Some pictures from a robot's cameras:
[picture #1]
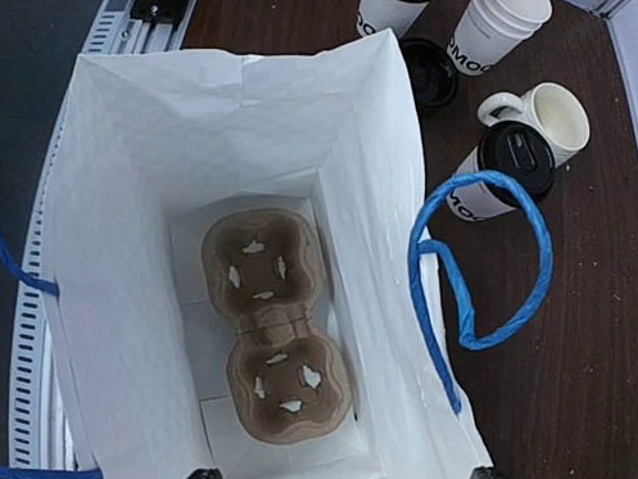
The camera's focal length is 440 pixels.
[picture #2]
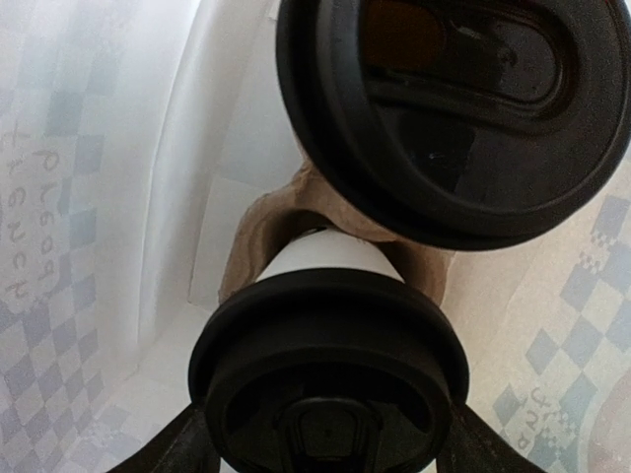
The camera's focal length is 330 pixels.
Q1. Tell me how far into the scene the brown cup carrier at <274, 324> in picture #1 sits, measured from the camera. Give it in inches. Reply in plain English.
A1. From the lens, the brown cup carrier at <274, 324> in picture #1 is about 15 inches away.

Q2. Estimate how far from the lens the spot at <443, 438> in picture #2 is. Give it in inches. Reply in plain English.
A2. The range from the camera to the spot at <443, 438> in picture #2 is 3 inches.

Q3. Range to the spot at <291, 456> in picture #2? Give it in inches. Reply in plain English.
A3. In camera coordinates, the spot at <291, 456> in picture #2 has a depth of 3 inches.

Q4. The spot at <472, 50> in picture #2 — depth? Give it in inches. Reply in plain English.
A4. The spot at <472, 50> in picture #2 appears at a camera distance of 2 inches.

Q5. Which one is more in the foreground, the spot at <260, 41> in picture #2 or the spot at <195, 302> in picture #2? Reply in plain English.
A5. Out of the spot at <260, 41> in picture #2 and the spot at <195, 302> in picture #2, closest to the camera is the spot at <260, 41> in picture #2.

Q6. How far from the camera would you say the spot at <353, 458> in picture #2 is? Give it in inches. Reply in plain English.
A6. The estimated depth of the spot at <353, 458> in picture #2 from the camera is 3 inches.

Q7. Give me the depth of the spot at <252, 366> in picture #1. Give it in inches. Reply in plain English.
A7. The spot at <252, 366> in picture #1 sits 16 inches from the camera.

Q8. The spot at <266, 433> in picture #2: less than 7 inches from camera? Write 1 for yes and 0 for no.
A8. 1

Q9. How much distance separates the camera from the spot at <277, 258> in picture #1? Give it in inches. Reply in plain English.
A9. The distance from the camera to the spot at <277, 258> in picture #1 is 17 inches.

